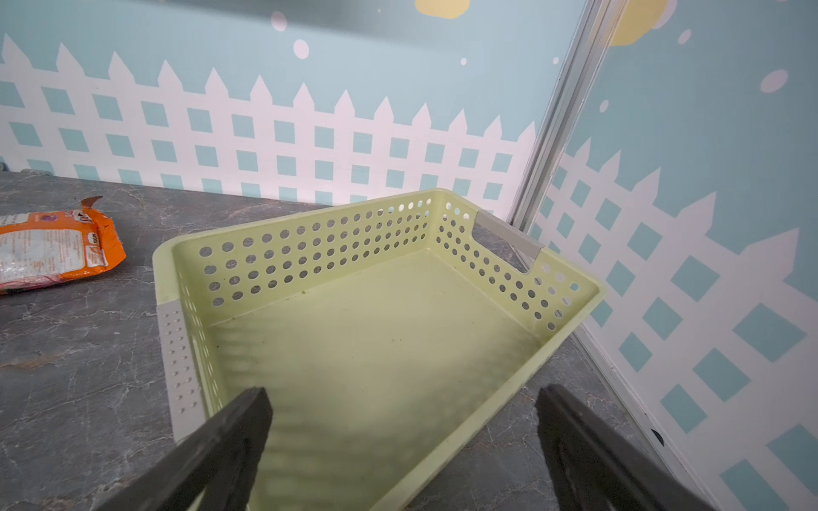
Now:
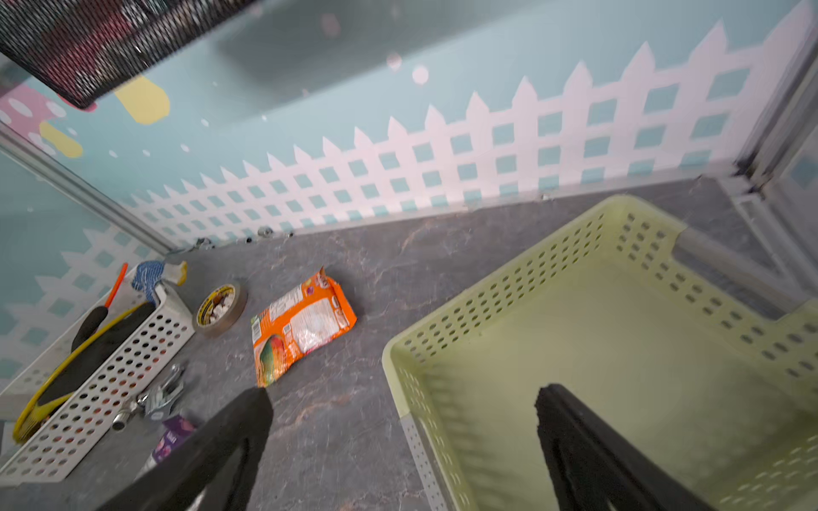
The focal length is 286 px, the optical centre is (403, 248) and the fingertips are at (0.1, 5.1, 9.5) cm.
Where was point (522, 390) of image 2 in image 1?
[330, 341]
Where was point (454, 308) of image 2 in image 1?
[265, 230]
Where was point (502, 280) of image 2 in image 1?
[326, 223]
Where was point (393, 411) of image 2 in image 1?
[141, 371]
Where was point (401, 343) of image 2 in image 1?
[193, 244]
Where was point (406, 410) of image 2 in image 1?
[174, 296]
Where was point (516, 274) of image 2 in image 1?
[342, 225]
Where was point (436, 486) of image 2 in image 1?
[189, 370]
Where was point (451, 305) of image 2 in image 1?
[262, 225]
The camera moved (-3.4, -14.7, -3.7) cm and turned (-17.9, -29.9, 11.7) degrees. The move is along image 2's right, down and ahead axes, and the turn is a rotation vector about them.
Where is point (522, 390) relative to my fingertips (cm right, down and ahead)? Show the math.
In image 1: (330, 341)
Lens distortion: small
With the camera's turn undone = (330, 341) rotated by (17.9, 29.9, -11.7) degrees = (494, 245)
Shift in y = 245 - 390 = -145 px
Pixels from centre = 245 - 248 = -3 px
Depth = (focal length * move down - pixels from centre * move ahead) / shift = (286 * (-14.7) - (-3) * (-3.7)) / (-145) = (-4204.2 - 11.1) / (-145) = -4215.3 / (-145) = 29.1 cm
Right of the camera ~ 12.2 cm
Down from the camera ~ 13.4 cm
Offset = (right, down, depth) - fingertips = (12.2, 13.4, 29.1) - (0.1, 5.1, 9.5) = (12.1, 8.3, 19.6) cm
Is that point where the fingertips would close? no
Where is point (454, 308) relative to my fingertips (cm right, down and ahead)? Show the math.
In image 1: (265, 230)
Lens distortion: small
With the camera's turn undone = (265, 230) rotated by (17.9, 29.9, -11.7) degrees = (411, 154)
Shift in y = 154 - 308 = -154 px
Pixels from centre = 154 - 248 = -94 px
Depth = (focal length * move down - pixels from centre * move ahead) / shift = (286 * (-14.7) - (-94) * (-3.7)) / (-154) = (-4204.2 - 347.8) / (-154) = -4552 / (-154) = 29.6 cm
Right of the camera ~ 5.3 cm
Down from the camera ~ 5.7 cm
Offset = (right, down, depth) - fingertips = (5.3, 5.7, 29.6) - (0.1, 5.1, 9.5) = (5.2, 0.6, 20.1) cm
Is that point where the fingertips would close? no
